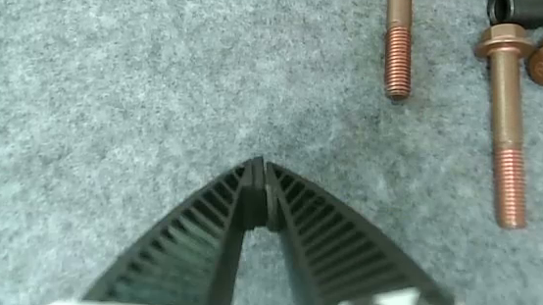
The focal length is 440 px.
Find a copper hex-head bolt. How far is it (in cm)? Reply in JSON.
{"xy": [505, 44], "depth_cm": 16.7}
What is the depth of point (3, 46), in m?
0.17
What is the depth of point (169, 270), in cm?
8.7
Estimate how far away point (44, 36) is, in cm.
17.5
